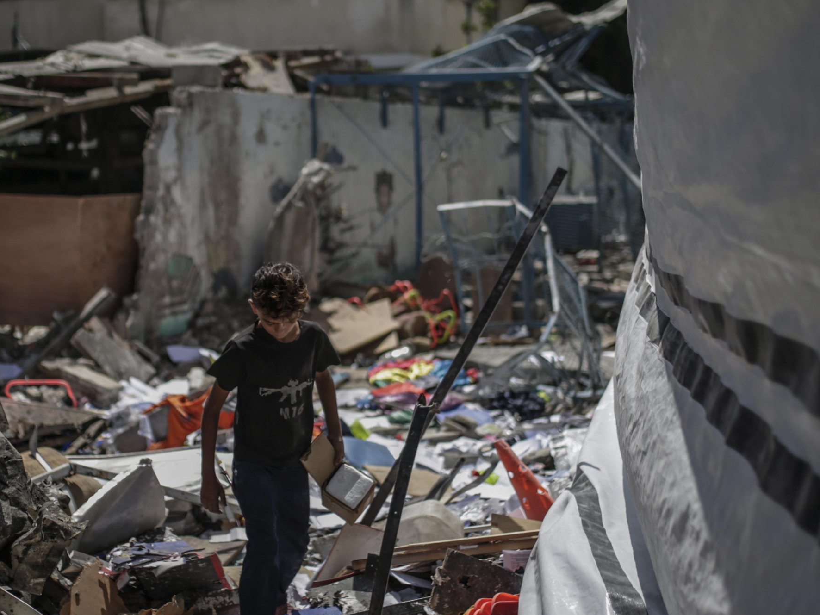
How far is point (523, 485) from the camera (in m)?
4.64
